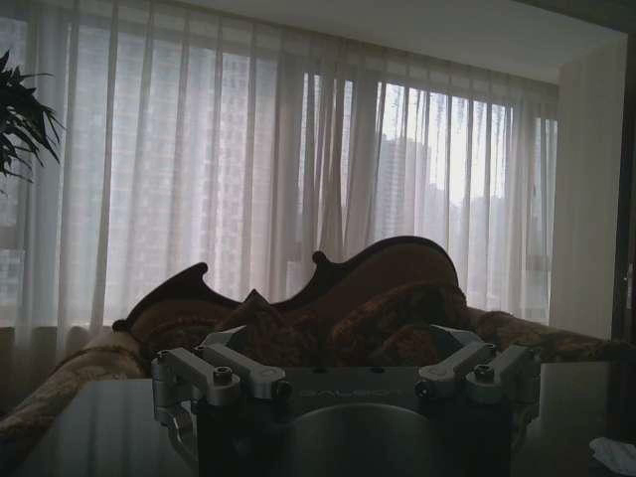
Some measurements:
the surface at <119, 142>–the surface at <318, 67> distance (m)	1.30
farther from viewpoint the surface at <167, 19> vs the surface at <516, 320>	surface at <167, 19>
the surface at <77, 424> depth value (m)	0.39
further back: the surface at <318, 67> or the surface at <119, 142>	surface at <318, 67>
